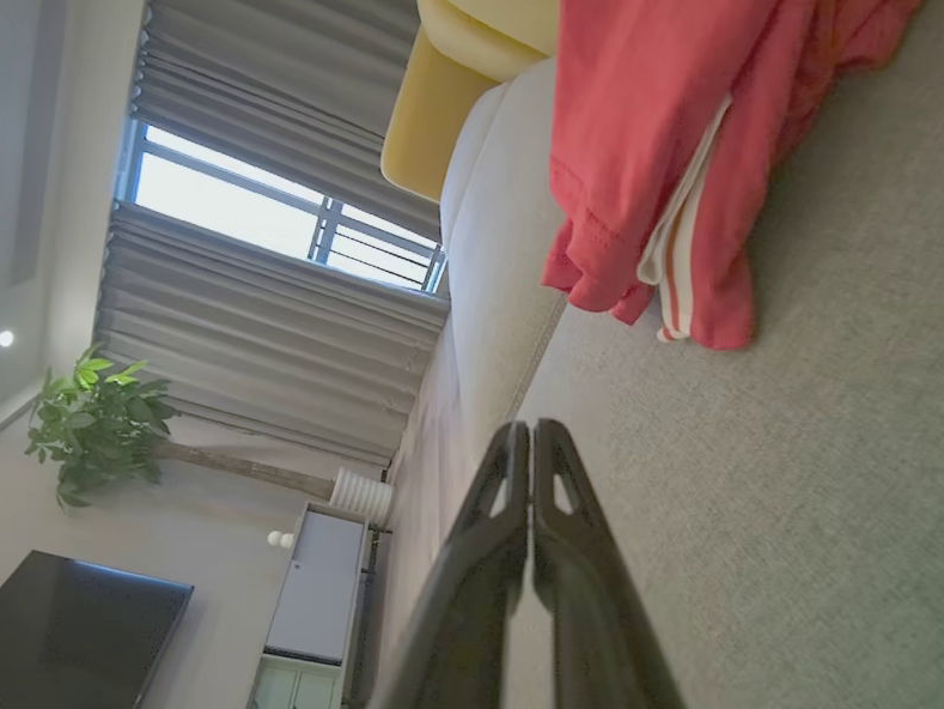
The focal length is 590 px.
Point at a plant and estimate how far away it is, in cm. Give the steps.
Location: (101, 423)
Edge pixels: (79, 507), (118, 364)
Span in pixels = √((118 - 79)² + (507 - 364)²) = 148 px
Actual span ≈ 78.3 cm
Distance = focal length × actual span / span in pixels = 590 × 78.3 / 148 = 312.1 cm
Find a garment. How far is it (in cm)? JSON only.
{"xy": [681, 117], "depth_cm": 18.8}
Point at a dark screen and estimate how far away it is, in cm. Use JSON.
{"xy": [44, 668], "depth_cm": 218.0}
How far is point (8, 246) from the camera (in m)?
3.00
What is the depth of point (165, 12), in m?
3.01
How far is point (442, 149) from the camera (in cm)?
264.2
